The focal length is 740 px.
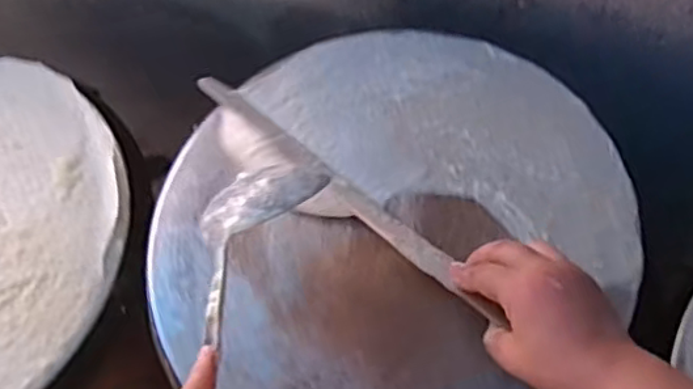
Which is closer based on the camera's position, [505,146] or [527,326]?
[527,326]

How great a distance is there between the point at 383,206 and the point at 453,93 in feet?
0.394

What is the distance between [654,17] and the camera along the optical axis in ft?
2.223

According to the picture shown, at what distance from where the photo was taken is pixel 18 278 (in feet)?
1.962

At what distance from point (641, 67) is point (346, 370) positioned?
0.445 m

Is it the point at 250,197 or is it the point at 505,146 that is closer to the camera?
the point at 250,197

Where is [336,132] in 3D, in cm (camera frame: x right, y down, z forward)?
(-0.8, -5.0, 61.4)

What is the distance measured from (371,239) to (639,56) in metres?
0.362

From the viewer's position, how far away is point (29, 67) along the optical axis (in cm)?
70.3

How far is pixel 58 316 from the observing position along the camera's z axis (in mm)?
582

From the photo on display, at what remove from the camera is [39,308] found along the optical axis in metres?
0.586

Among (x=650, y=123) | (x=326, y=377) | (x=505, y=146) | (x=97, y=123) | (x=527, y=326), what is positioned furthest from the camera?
(x=650, y=123)

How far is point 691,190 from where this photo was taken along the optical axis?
0.828 meters

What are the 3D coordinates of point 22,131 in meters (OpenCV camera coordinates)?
(-0.283, -0.054, 0.671)

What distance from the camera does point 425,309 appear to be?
52.4 centimetres

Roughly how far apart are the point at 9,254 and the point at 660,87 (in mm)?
628

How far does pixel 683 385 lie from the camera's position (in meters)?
0.395

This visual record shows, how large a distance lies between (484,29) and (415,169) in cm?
25.3

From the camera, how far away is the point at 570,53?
74.8 centimetres

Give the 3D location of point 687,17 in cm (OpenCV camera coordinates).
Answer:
(31.0, -16.1, 66.3)

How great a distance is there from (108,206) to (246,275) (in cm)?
14.3

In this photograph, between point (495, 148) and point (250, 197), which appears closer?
point (250, 197)

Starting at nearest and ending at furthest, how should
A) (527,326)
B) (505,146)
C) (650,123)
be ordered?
(527,326) < (505,146) < (650,123)
